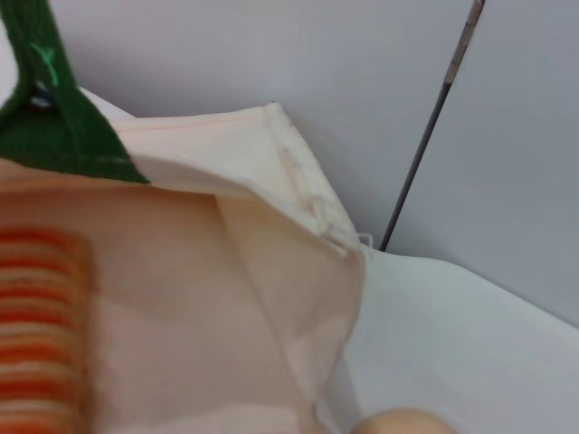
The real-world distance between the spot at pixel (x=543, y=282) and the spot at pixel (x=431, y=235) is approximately 7.3 centimetres.
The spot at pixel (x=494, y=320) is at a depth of 34.3 centimetres.
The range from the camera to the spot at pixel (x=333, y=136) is 37.1 centimetres.
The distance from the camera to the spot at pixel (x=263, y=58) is 37.0 centimetres.
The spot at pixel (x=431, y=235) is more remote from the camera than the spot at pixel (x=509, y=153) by 6.9 centimetres.
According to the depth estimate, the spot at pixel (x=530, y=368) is 32.2 centimetres from the camera.
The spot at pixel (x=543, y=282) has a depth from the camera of 33.6 centimetres.
